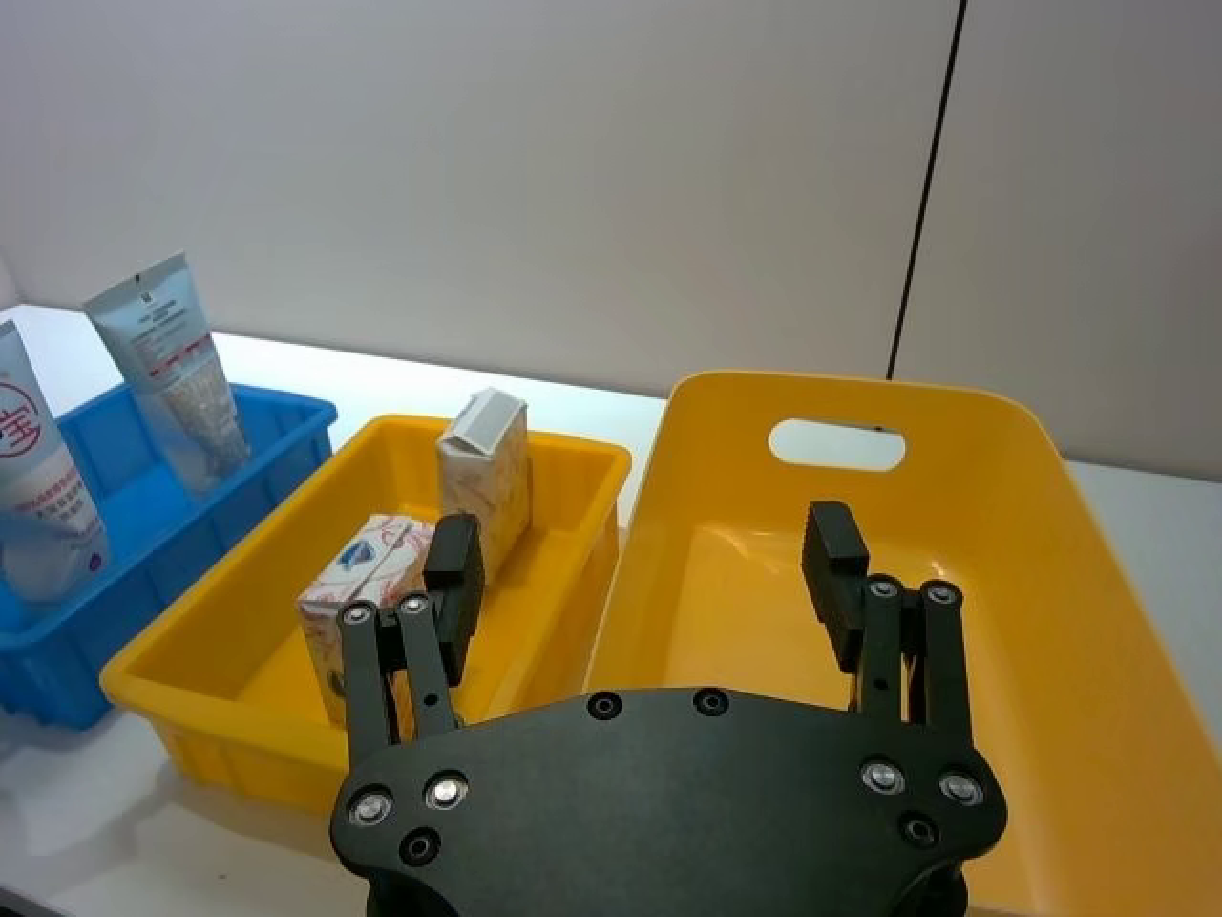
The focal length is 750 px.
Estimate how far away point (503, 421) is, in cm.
42.7
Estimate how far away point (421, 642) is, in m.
0.15
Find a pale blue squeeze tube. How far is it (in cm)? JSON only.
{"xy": [174, 365], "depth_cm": 45.6}
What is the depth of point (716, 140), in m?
0.56
